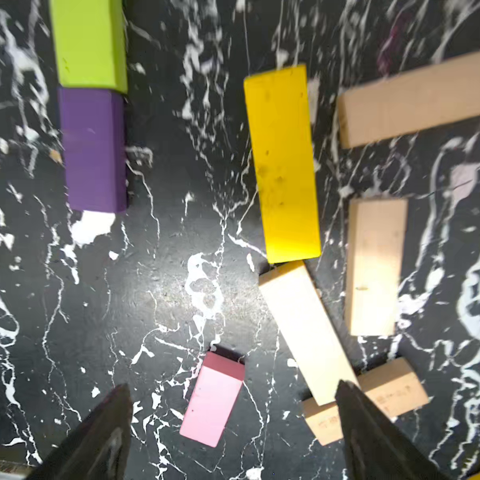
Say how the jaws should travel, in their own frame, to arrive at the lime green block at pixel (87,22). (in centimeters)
7.4 centimetres to the left; 11.9 centimetres up; 9.7 centimetres forward.
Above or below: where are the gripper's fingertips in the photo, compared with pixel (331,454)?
Above.
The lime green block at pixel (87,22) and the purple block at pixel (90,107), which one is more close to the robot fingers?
The purple block.
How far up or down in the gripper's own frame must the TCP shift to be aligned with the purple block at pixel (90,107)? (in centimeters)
8.4 centimetres up.
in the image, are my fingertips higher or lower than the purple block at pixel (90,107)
Lower.
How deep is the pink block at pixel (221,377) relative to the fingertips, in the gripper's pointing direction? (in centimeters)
5.9 centimetres.
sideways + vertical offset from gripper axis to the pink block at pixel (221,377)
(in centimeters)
1.2 centimetres to the left; 6.5 centimetres down.
